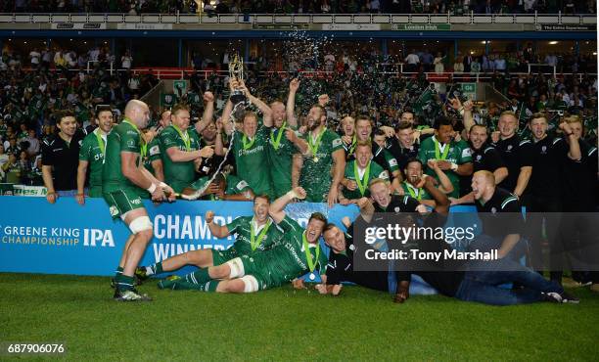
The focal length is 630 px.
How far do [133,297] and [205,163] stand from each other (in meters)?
2.87

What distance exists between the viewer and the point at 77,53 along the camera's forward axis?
3469 centimetres

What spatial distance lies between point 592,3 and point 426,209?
27.2m

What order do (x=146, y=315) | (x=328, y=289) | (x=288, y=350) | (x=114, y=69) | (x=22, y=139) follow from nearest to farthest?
(x=288, y=350) → (x=146, y=315) → (x=328, y=289) → (x=22, y=139) → (x=114, y=69)

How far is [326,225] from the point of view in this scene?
23.2ft

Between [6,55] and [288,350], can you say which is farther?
[6,55]

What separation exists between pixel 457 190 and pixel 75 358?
5.38 meters

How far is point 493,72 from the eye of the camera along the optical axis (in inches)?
1035

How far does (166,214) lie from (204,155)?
1.10m

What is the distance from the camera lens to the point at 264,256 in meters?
7.26

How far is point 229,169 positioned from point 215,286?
87.9 inches

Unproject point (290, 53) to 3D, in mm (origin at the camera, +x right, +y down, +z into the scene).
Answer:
(-458, -6285, 30812)

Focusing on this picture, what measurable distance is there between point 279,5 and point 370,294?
25.4 m

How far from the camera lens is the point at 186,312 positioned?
6031 millimetres

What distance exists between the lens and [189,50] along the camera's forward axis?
34.2 metres

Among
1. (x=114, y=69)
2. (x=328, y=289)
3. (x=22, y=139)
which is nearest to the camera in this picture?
(x=328, y=289)

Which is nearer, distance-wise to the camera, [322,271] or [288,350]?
[288,350]

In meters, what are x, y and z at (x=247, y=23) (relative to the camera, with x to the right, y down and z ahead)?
(-2.52, -7.57, 30.16)

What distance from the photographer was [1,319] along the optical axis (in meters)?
5.68

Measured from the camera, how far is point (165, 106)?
24.1 metres

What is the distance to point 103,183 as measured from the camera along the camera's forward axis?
690 centimetres

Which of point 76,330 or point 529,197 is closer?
point 76,330

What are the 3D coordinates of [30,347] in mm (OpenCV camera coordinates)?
(-2045, 1270, 4766)
